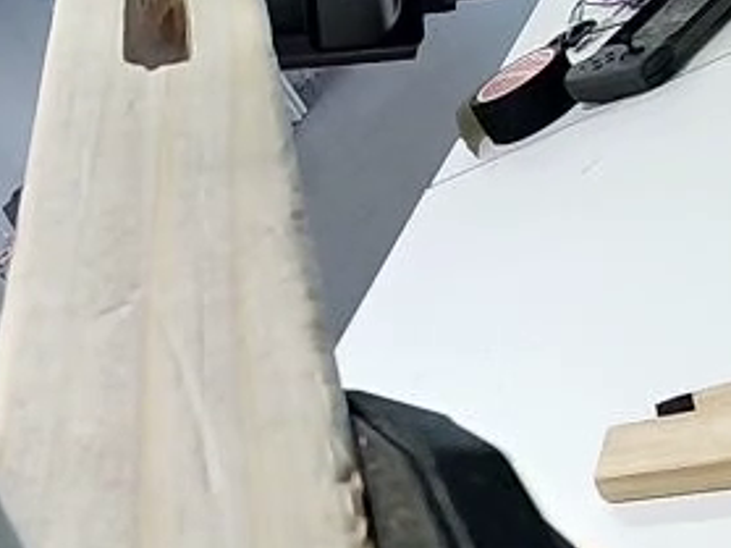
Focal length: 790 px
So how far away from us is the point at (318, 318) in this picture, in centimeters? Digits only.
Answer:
9.1
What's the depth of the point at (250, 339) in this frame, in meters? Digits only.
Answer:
0.087
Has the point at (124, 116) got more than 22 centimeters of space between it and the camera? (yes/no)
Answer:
no
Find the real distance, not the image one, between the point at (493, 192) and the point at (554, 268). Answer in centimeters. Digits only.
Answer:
17.9
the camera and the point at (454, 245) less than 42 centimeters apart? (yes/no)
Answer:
no
